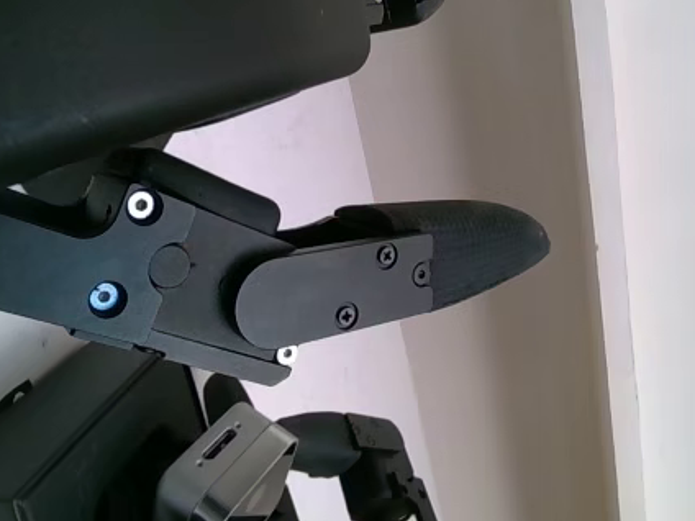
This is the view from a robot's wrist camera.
- camera-to-point at (590, 484) distance: 0.591 m.
- lens-to-point at (561, 95) distance: 0.422 m.
- estimated depth of the point at (661, 171): 0.474 m.
- the point at (541, 410) range from camera: 0.563 m.
